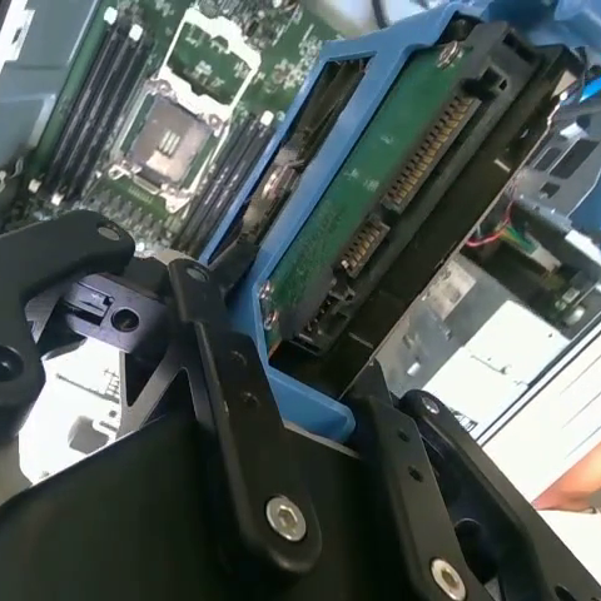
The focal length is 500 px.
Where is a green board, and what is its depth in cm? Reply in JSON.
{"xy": [416, 99], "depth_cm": 11.3}
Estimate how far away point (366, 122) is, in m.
0.126
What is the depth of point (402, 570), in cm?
7.3
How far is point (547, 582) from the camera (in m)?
0.082
